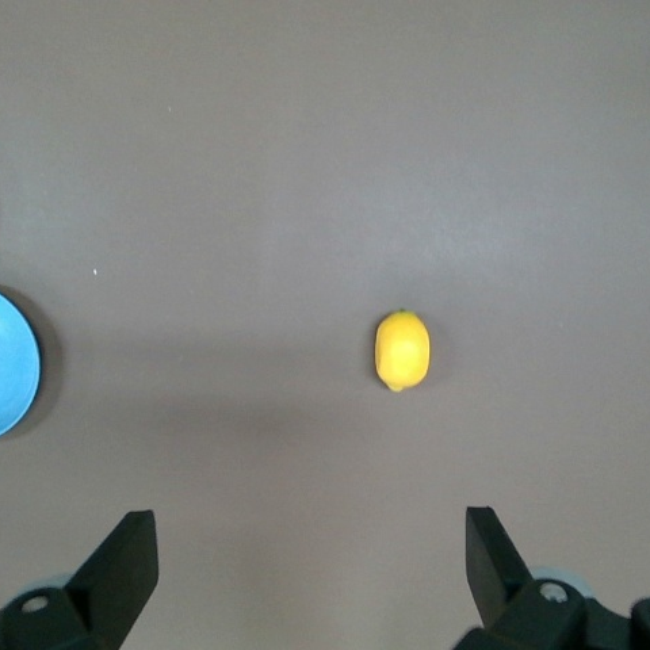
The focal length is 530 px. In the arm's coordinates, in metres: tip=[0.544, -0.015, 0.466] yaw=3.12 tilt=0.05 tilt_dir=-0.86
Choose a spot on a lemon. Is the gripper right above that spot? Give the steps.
Lemon: at (401, 335)
Where the gripper would land: (346, 345)
Error right in the picture ≈ 0.062 m
Error up in the picture ≈ 0.016 m
Picture right, in the arm's axes = (cos(yaw), sin(yaw)) = (cos(3.12), sin(3.12)) = (-1.000, 0.022)
Picture up, in the arm's axes = (-sin(yaw), cos(yaw)) = (-0.022, -1.000)
Move = error right × picture right + error up × picture up = 0.062 × (-1.000, 0.022) + 0.016 × (-0.022, -1.000) = (-0.062, -0.015) m
Target = tip + move = (0.544, -0.015) + (-0.062, -0.015) = (0.482, -0.030) m
Distance to move = √((-0.062)² + (-0.015)²) = 0.064 m
Lined up (within 0.02 m)? 0.064 ≥ 0.02, so no
